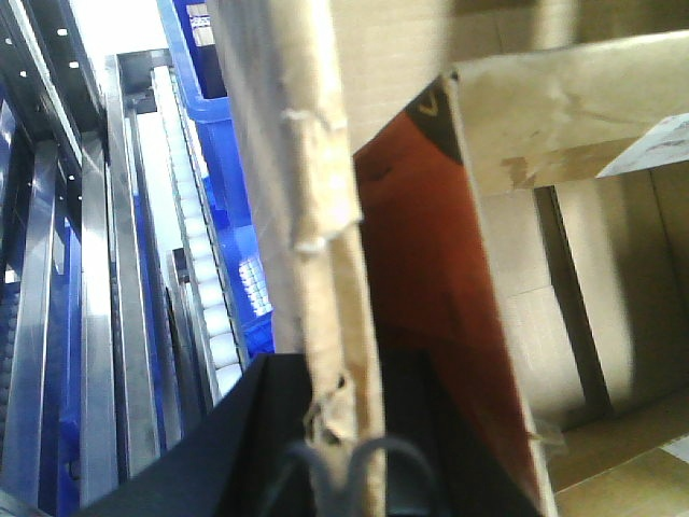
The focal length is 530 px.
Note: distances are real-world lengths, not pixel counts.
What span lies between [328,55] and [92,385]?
46.2 cm

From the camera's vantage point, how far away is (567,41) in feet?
1.006

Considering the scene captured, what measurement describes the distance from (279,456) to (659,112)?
5.94 inches

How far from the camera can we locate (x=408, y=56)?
288 millimetres

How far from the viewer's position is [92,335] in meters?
0.496

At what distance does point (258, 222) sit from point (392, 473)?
0.284 feet

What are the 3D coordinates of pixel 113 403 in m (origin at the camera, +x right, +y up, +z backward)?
(-0.183, -0.142, -0.450)

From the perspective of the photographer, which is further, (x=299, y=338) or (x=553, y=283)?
(x=553, y=283)

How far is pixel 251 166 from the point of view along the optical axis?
0.135 meters

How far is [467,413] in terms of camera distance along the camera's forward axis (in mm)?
124

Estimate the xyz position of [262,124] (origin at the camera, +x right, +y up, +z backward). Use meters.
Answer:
(-0.013, 0.021, -0.103)

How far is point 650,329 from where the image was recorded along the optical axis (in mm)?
313

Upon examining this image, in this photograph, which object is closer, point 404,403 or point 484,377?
point 404,403

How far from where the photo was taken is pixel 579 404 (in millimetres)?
304

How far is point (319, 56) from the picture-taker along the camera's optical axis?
0.242 ft

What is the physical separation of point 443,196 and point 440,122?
0.016 m

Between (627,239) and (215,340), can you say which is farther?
(215,340)

